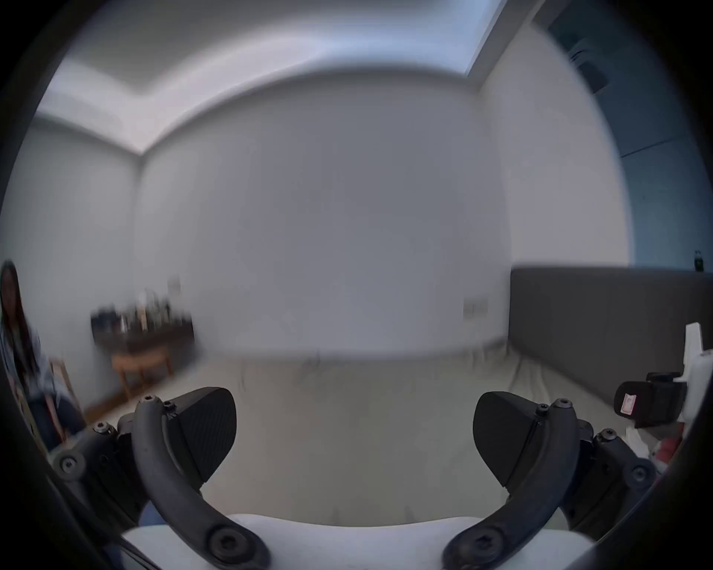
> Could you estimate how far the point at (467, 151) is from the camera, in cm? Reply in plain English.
Looks like 107.6 cm.
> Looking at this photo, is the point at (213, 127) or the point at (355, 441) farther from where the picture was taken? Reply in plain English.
The point at (213, 127), it's more distant.
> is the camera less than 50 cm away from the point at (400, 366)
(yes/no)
no
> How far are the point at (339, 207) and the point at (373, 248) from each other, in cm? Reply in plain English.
I'd say 31.4 cm.
